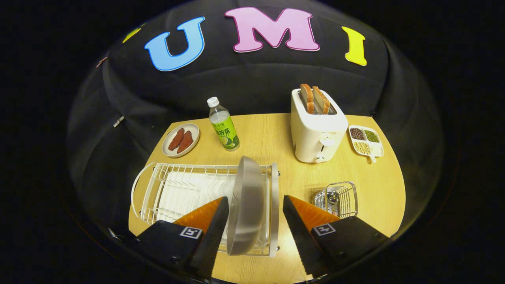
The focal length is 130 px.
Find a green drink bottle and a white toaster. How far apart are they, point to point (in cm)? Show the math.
Green drink bottle: at (222, 125), depth ≈ 34.7 cm
White toaster: at (317, 130), depth ≈ 25.6 cm
Gap across the image ≈ 22.8 cm
Depth gap = 34.7 − 25.6 = 9.1 cm
Straight-line distance = √(gap across the image² + depth gap²) = √(22.8² + 9.1²) = 24.5 cm
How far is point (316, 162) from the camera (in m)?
0.34
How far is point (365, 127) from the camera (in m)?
0.40
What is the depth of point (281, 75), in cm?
45.2
